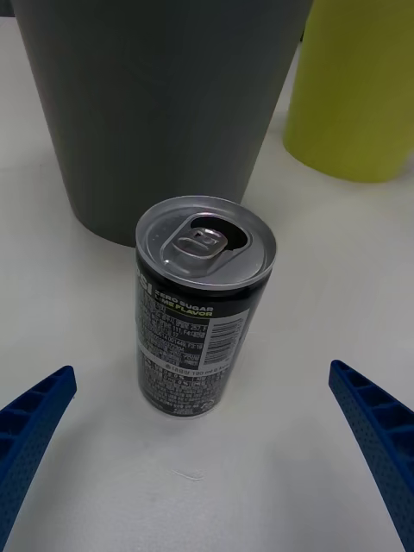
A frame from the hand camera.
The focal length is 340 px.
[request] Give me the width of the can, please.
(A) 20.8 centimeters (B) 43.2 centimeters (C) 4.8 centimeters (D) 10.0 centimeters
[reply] C
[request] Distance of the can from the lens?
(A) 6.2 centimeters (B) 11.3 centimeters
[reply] B
